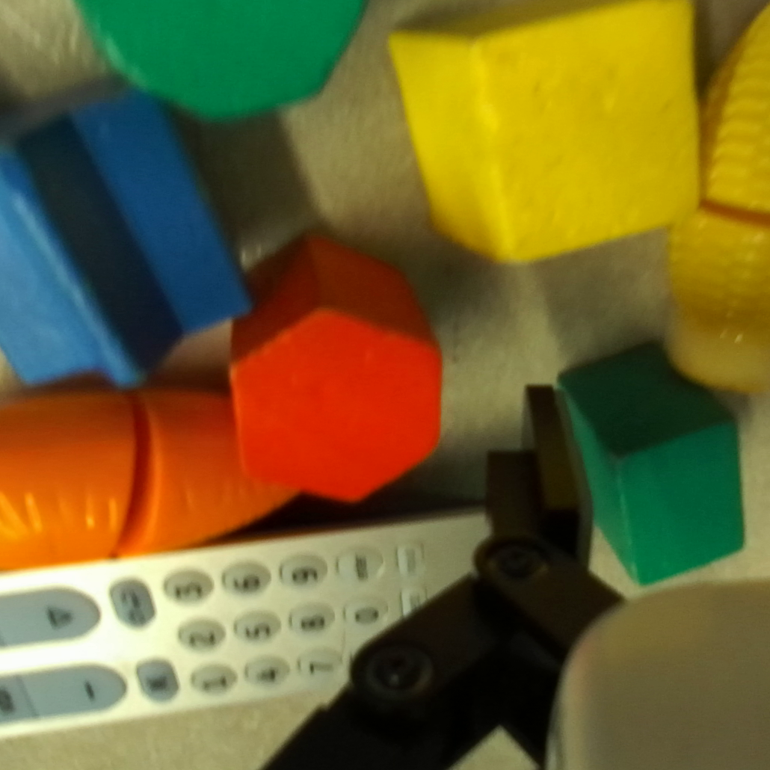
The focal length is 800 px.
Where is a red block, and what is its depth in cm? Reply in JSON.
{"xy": [339, 385], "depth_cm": 13.6}
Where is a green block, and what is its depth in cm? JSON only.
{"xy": [661, 474], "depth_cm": 16.7}
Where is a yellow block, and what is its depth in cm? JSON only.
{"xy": [560, 131], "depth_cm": 13.5}
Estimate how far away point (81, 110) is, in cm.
11.7
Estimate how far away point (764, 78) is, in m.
0.141
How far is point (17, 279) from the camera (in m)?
0.126
